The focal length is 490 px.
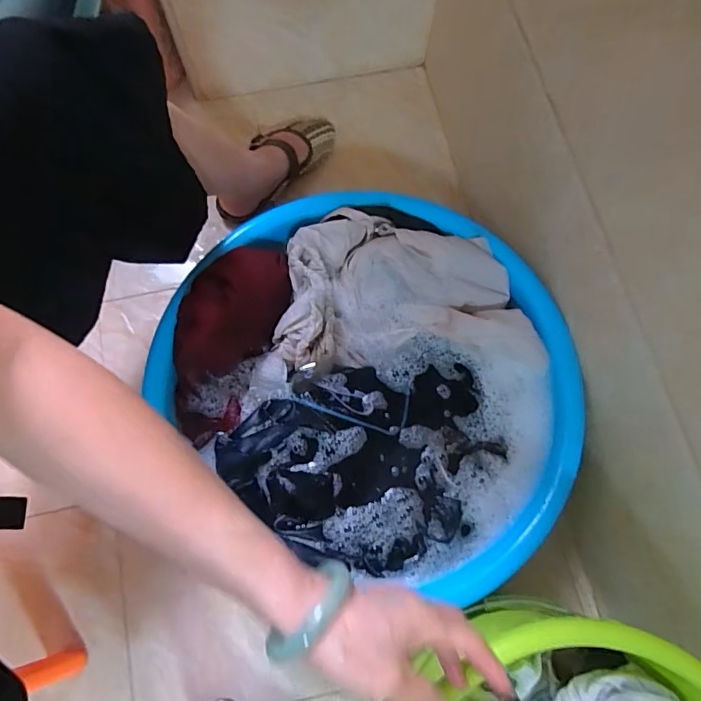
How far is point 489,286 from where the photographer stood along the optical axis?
597 mm

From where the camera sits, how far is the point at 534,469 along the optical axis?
0.548 m

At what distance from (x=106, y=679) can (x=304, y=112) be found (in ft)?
2.989

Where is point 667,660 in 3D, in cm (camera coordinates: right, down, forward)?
(23.9, 23.4, 36.6)

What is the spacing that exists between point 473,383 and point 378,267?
0.604 ft

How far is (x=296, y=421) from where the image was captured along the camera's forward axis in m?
0.569

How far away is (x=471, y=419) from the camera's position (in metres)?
0.576

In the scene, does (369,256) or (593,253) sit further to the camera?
(369,256)

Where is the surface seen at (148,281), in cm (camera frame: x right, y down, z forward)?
(-32.1, -11.0, 77.4)

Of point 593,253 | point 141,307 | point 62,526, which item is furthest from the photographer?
point 141,307

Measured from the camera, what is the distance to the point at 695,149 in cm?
38.0

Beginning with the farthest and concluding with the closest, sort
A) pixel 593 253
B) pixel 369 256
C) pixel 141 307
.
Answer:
pixel 141 307 → pixel 369 256 → pixel 593 253

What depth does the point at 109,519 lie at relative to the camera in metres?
0.284

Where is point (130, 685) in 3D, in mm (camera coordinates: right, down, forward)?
(-281, 428, 620)

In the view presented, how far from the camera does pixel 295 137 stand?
789 mm

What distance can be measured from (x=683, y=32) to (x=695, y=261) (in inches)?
6.62

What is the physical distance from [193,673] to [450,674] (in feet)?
1.329

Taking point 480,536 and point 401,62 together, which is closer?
point 480,536

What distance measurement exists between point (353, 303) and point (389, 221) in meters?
0.112

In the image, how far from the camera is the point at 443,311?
606 mm

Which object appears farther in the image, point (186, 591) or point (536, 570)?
point (536, 570)

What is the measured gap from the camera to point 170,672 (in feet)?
2.034

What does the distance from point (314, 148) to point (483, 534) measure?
64.1cm
